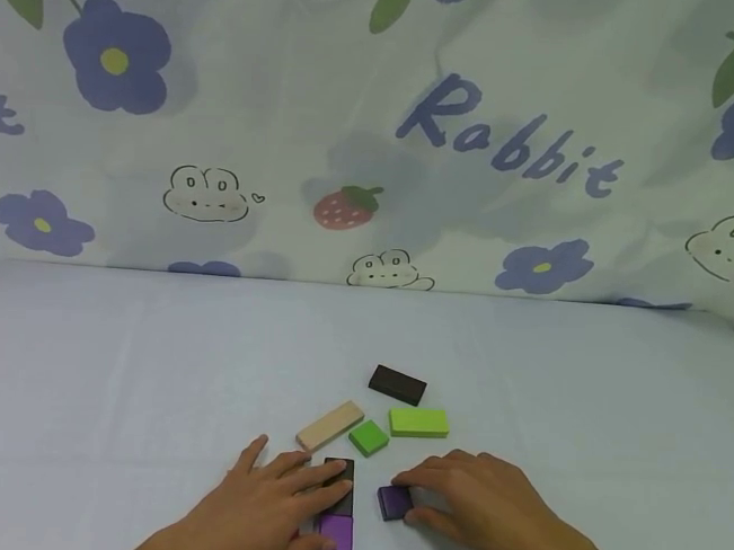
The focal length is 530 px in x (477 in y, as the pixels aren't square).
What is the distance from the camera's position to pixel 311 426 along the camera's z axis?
53.8 cm

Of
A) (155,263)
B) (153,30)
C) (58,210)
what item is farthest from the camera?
(155,263)

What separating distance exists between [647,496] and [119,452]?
53.4 cm

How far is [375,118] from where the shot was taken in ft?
1.673

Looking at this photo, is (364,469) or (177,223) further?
(177,223)

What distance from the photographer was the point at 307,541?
1.379 feet

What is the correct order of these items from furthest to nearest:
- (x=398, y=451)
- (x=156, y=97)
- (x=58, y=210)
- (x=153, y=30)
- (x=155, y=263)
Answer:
(x=155, y=263) > (x=58, y=210) > (x=398, y=451) > (x=156, y=97) > (x=153, y=30)

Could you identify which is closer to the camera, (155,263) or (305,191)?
(305,191)

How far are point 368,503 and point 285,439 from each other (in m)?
0.106

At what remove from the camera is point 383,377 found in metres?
0.601

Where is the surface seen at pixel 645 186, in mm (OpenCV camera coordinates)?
(297, -104, 598)

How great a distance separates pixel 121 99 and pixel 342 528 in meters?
0.478

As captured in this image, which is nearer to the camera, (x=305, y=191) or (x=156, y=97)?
(x=156, y=97)

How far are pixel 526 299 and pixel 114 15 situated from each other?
60.6 centimetres

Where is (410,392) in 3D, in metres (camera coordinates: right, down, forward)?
(0.048, 0.148, 0.593)

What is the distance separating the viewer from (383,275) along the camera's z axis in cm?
70.7

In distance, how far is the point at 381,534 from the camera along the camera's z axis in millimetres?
478

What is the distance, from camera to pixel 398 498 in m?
0.492

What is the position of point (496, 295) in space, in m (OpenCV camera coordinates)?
(0.179, 0.033, 0.750)

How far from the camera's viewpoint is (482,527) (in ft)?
1.346

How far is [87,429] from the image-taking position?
504 mm

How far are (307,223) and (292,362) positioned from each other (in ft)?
0.603

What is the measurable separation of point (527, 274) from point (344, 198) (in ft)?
0.922
